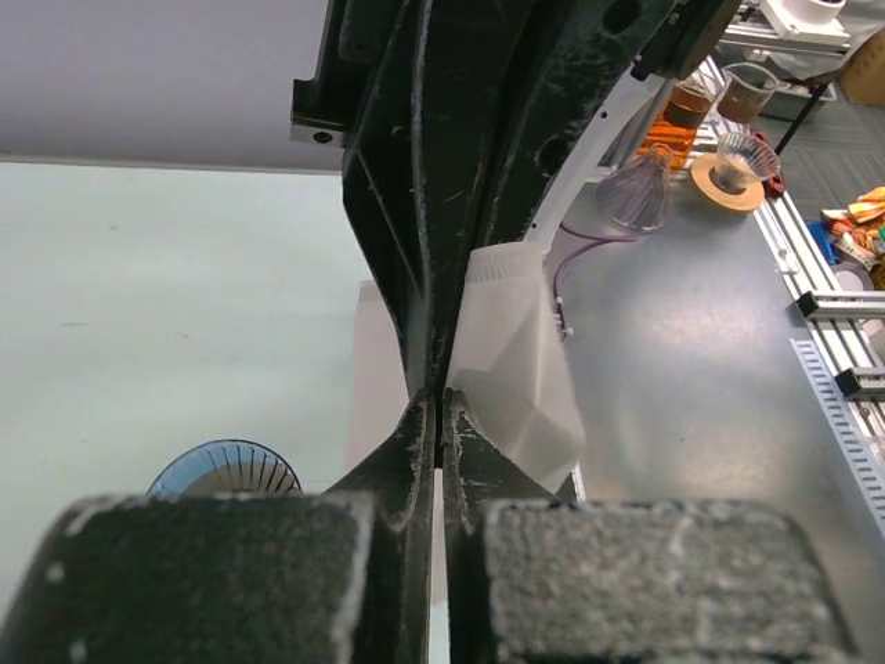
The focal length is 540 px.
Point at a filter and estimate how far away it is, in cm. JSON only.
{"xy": [219, 466], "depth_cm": 36.2}
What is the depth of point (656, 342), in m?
0.685
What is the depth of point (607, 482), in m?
0.578
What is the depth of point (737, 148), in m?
0.848
